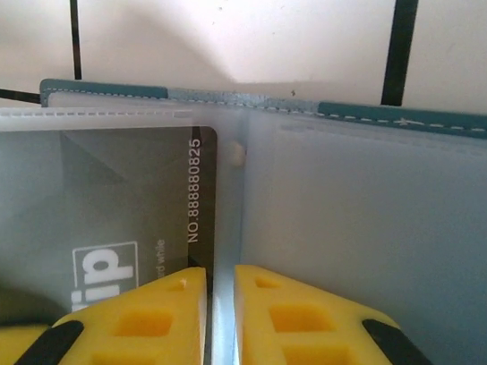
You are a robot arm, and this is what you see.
**Question:** Estimate the left/right move needed to align the gripper with the grey card at x=89, y=204. I need it in centimetres. Return JSON. Positive means right.
**Answer:** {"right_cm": -3.0}

**Question:** Up or down from the gripper's aim in the wrist cam: how far to the grey card at x=89, y=204 (centimetres)? Return JSON. Use signs: + is down.
**Answer:** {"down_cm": -2.7}

